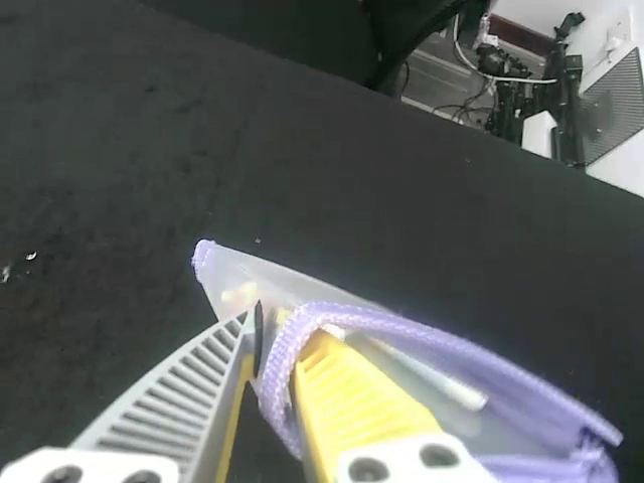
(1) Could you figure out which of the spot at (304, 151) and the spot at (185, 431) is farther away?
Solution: It's the spot at (304, 151).
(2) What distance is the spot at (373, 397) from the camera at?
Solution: About 92 mm.
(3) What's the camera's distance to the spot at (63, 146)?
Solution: Roughly 324 mm.
